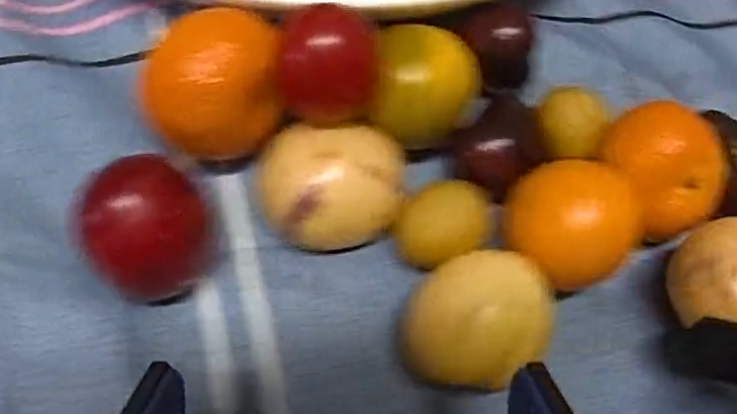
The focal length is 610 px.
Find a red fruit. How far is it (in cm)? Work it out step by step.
Pixel: (143, 225)
Endpoints: (94, 176), (198, 279)
Apparent span = √((198 - 94)² + (279 - 176)²) = 146 px
Real span ≈ 3.8 cm
Distance = focal length × real span / apparent span = 610 × 3.8 / 146 = 15.9 cm
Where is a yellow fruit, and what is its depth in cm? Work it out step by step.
Pixel: (445, 221)
Endpoints: (397, 242), (489, 201)
Apparent span = √((489 - 397)² + (242 - 201)²) = 101 px
Real span ≈ 2.8 cm
Distance = focal length × real span / apparent span = 610 × 2.8 / 101 = 16.9 cm
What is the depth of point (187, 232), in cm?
15.1
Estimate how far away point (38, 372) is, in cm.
15.0
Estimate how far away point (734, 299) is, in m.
0.137
